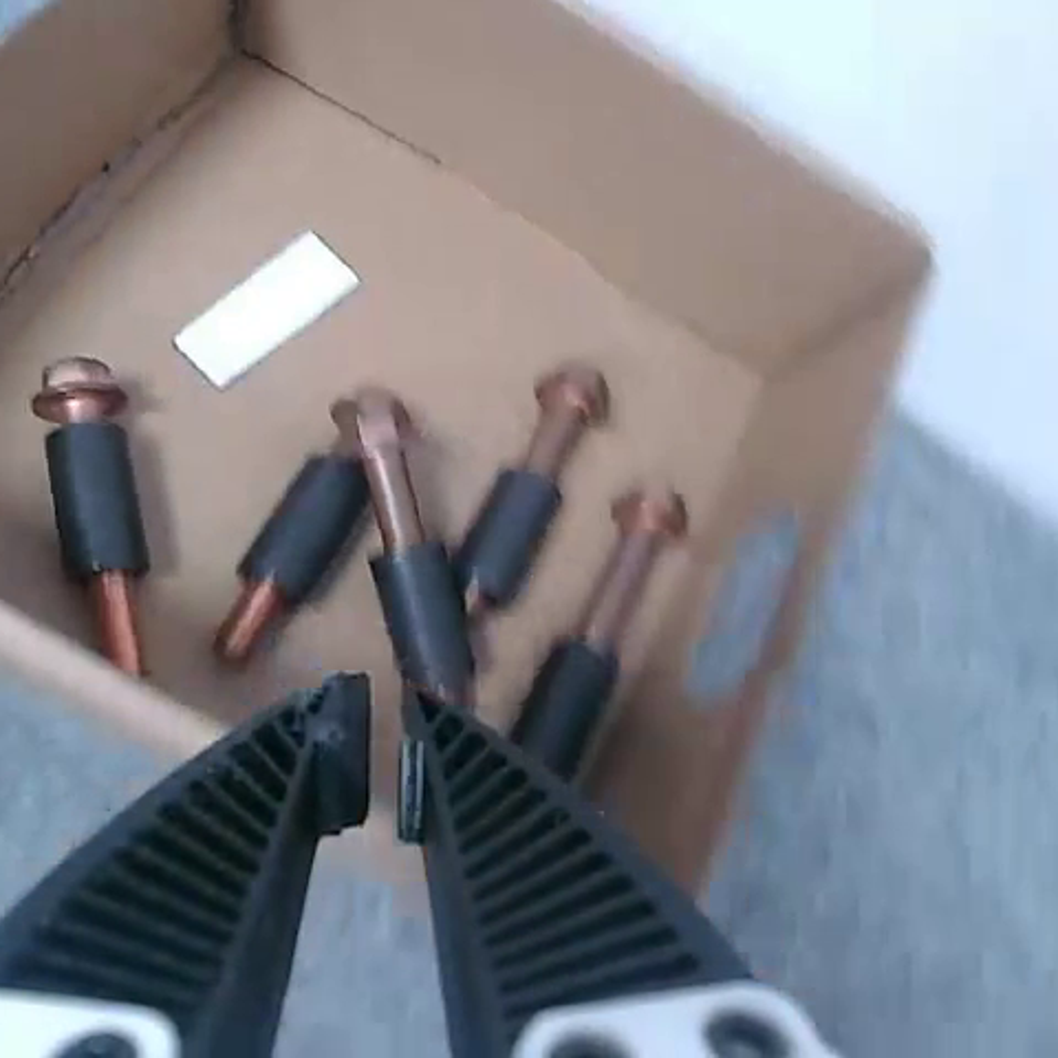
Okay, and how long is the dark cylindrical metal sleeve located at (87, 452)?
Answer: 3 centimeters.
Ignore everything else; how wide is the white label located at (303, 281)?
A: 2 centimeters B: 3 centimeters
Answer: A
Checking: how far is the dark cylindrical metal sleeve located at (87, 452) from my camera right now?
A: 11 centimeters B: 5 centimeters C: 3 centimeters D: 22 centimeters
Answer: D
Range to the box located at (538, 199)?
A: 16 centimeters B: 81 centimeters C: 47 centimeters D: 28 centimeters
Answer: D
